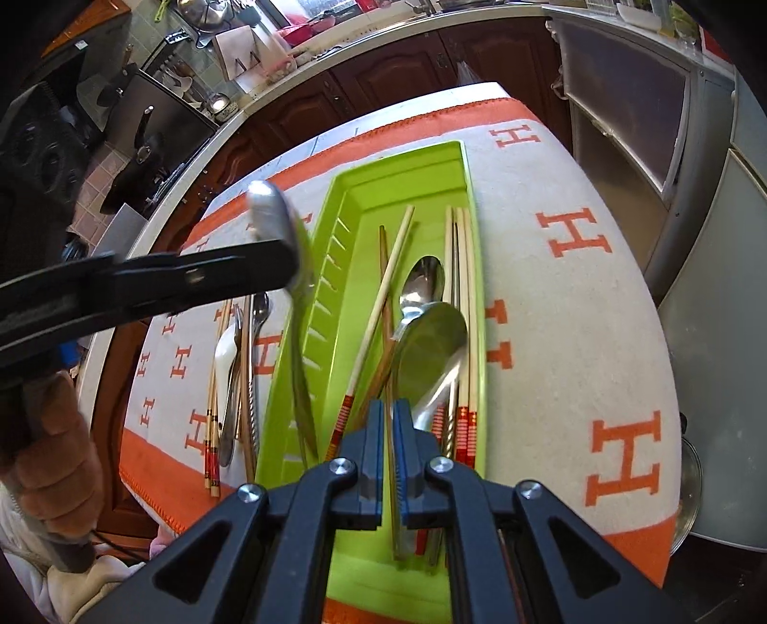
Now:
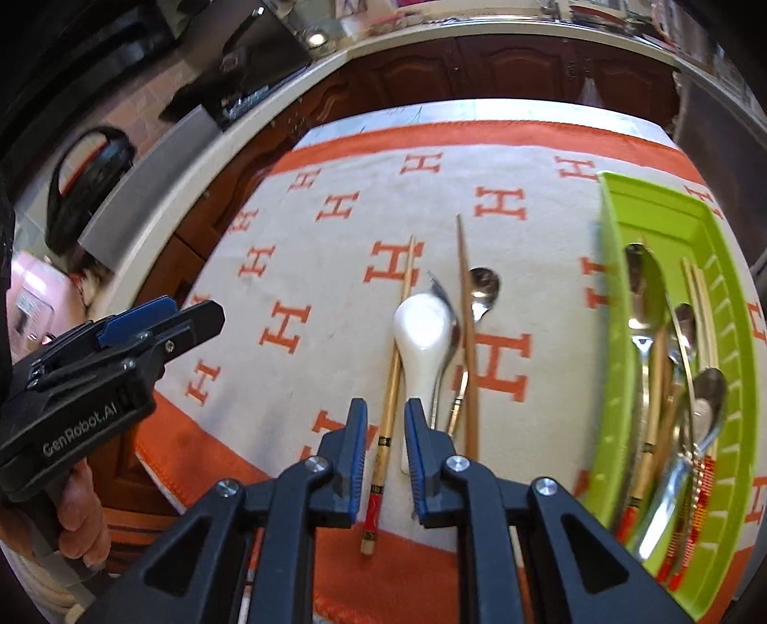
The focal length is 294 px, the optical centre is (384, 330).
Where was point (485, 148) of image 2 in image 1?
[302, 184]
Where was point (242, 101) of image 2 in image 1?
[164, 182]
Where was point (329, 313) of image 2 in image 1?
[198, 347]
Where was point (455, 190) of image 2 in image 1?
hidden
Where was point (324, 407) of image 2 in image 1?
[194, 407]
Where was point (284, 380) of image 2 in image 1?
[179, 396]
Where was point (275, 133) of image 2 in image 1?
[189, 208]
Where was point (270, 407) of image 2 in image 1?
[174, 415]
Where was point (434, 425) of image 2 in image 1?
[232, 404]
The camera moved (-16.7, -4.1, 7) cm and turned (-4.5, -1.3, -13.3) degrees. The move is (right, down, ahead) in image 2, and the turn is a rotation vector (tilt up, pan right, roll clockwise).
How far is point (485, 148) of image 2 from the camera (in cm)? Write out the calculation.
In image 1: (302, 184)
Lens distortion: too large to triangulate
Estimated depth ≈ 27.4 cm
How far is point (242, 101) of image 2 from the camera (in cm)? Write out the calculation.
In image 1: (164, 182)
Lens distortion: too large to triangulate
Estimated depth ≈ 56.4 cm
